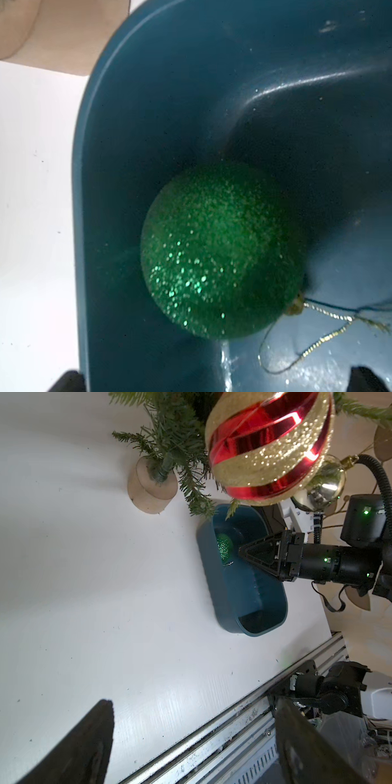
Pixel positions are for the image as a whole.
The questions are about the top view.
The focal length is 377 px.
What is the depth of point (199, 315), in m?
0.115
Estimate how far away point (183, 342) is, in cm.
16.6
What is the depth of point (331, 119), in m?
0.141
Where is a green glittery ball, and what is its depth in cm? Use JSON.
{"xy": [222, 251], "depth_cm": 11.0}
